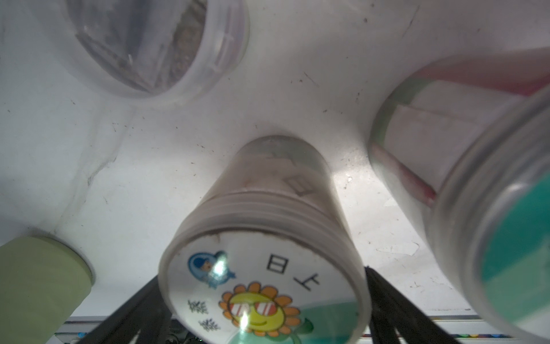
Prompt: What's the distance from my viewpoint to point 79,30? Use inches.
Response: Approximately 2.7 in

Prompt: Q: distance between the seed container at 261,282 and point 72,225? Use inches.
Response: Approximately 9.8 in

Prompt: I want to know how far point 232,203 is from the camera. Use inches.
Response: Approximately 2.6 in

